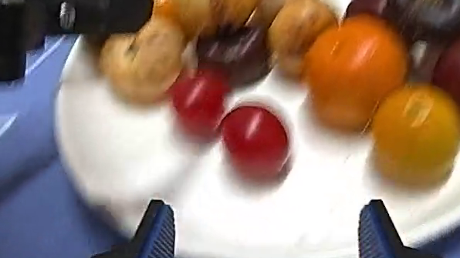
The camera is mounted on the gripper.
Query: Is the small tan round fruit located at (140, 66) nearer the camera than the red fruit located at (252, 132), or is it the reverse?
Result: The red fruit
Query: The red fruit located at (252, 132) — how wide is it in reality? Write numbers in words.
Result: One inch
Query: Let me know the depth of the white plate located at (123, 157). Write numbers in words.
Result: Nine inches
